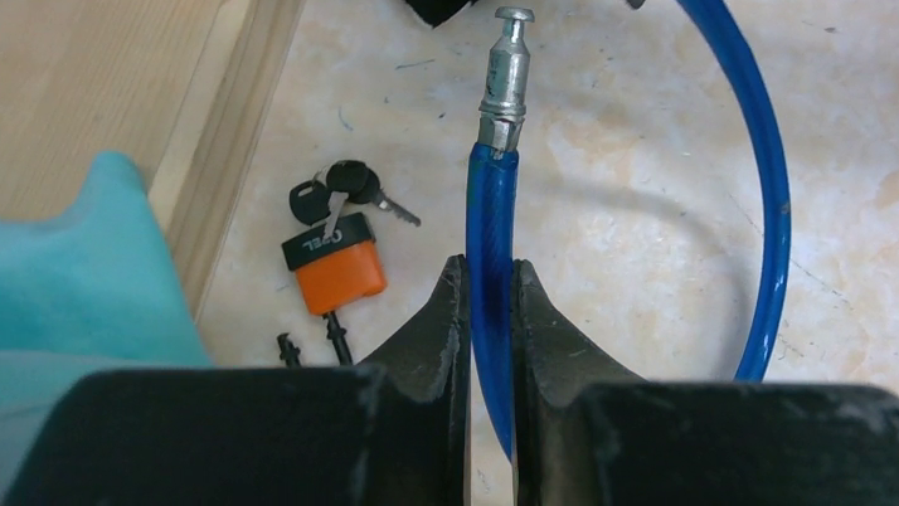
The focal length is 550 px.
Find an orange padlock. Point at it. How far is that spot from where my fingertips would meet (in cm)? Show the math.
Where the fingertips would meet: pixel (493, 274), depth ≈ 14.9 cm
Orange padlock: pixel (334, 263), depth ≈ 27.9 cm
Forward = object depth − fingertip depth = 27.9 − 14.9 = 13.0 cm
Right of the fingertips ≈ -8.2 cm
Down from the fingertips ≈ 1.1 cm
Total distance = √(forward² + right² + down²) = √(13.0² + (-8.2)² + 1.1²) = 15.4 cm
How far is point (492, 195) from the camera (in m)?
0.132
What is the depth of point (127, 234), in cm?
24.3
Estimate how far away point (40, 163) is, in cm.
31.4
